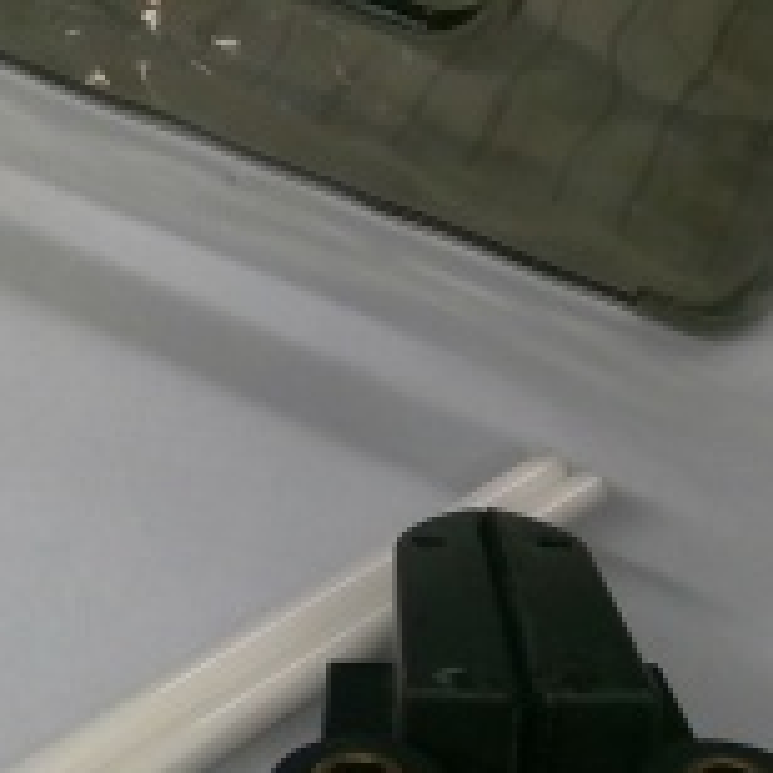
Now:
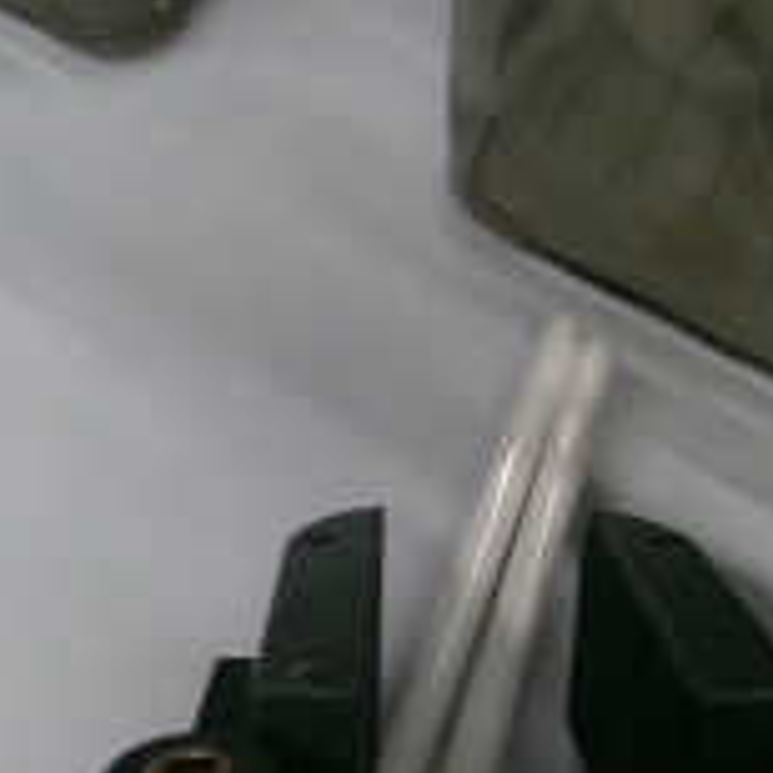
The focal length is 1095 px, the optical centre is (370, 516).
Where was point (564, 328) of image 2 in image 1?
out of view
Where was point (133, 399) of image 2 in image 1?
out of view
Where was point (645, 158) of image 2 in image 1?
out of view
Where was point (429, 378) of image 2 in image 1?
out of view
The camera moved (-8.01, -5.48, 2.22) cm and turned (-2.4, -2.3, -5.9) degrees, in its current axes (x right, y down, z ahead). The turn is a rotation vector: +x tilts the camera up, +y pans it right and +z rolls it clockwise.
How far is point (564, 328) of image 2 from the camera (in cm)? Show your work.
Same point in image 1: out of view, so can't triangulate
Depth by eye ≈ 12.3 cm
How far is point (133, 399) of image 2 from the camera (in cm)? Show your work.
Same point in image 1: out of view, so can't triangulate
Depth by eye ≈ 12.3 cm
